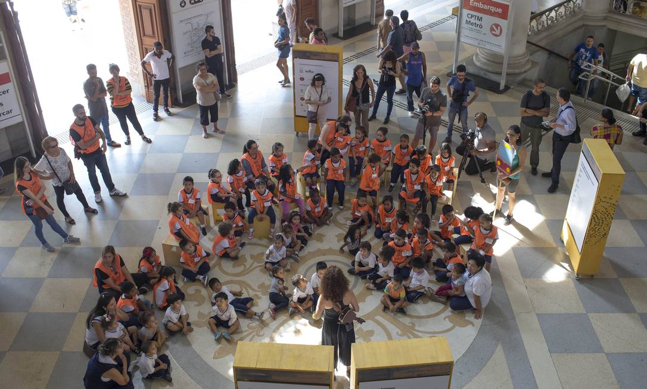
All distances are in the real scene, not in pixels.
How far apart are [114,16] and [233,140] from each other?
30.7ft

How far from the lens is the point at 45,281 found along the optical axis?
304 inches

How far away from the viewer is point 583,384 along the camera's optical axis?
630 centimetres

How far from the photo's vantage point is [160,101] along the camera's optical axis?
12039 mm

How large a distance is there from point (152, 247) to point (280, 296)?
1.79 meters

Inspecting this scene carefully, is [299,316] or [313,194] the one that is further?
[313,194]

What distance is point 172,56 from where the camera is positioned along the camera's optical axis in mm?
11297

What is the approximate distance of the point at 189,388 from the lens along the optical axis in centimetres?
628

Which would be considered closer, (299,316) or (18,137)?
(299,316)

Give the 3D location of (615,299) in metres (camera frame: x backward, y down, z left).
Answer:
(-7.39, 1.30, -3.61)

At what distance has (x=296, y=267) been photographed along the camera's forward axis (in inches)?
311

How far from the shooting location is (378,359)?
4.89 meters

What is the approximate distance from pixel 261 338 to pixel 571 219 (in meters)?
4.36

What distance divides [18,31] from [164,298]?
216 inches

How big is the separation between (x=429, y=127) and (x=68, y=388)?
6.53 m

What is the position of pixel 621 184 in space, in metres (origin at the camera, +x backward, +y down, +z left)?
(-7.01, -0.12, -3.49)

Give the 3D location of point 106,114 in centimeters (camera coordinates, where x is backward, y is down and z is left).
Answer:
(-1012, -136, 368)

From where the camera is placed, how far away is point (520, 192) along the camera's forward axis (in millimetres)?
9328

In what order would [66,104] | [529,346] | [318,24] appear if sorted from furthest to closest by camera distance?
[318,24], [66,104], [529,346]

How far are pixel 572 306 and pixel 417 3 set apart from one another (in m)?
11.8

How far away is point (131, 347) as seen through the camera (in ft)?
21.5

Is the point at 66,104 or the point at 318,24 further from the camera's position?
the point at 318,24

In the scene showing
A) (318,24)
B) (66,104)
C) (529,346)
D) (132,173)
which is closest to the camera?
(529,346)
